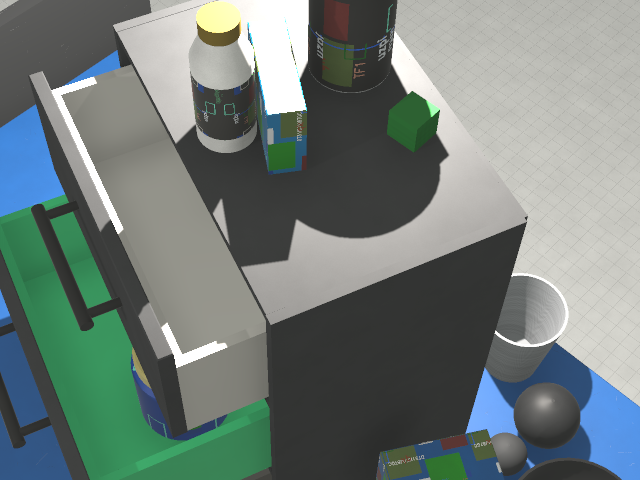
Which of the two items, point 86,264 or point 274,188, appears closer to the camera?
point 274,188

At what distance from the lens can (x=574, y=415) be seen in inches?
43.91

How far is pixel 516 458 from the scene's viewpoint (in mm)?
1107

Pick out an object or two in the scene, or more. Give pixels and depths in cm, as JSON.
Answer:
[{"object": "ball", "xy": [509, 452], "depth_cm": 110.7}, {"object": "cup", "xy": [526, 324], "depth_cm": 120.8}]

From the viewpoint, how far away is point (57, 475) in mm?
1128

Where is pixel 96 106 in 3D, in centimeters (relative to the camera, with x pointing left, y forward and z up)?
(18.8, 94.5, 11.2)

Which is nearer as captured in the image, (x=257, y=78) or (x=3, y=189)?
(x=257, y=78)

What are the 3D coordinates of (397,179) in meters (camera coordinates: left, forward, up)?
(-0.057, 0.831, 0.045)

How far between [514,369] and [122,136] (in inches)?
18.53

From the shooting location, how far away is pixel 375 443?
39.93 inches

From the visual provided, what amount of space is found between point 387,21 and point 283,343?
248 mm

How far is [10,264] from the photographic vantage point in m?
0.982

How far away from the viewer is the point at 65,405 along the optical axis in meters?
0.906

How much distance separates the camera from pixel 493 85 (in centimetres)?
262.8

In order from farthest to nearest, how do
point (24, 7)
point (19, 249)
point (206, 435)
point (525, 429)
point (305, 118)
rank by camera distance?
point (24, 7), point (525, 429), point (19, 249), point (206, 435), point (305, 118)

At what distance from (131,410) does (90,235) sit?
19.8 centimetres

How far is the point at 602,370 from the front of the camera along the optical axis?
2.204 metres

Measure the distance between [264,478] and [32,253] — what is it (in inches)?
11.90
